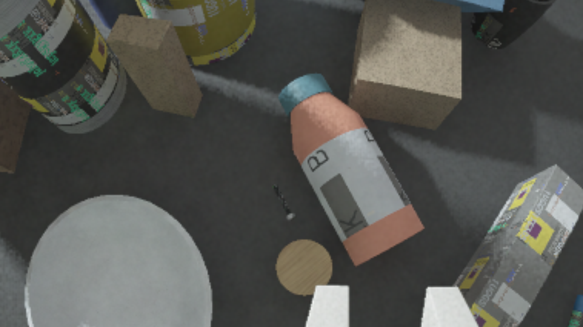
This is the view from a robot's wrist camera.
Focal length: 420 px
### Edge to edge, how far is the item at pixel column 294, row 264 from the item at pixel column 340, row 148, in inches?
Roughly 0.4 inches.

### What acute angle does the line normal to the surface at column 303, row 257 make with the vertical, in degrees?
Roughly 0 degrees.

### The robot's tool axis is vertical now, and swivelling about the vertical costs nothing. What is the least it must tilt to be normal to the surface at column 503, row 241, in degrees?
Roughly 89 degrees.

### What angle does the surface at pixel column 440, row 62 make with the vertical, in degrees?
Roughly 90 degrees.

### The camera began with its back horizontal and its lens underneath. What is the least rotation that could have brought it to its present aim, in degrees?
Roughly 17 degrees.

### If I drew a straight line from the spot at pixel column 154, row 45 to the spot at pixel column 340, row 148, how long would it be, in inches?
Roughly 4.2 inches.

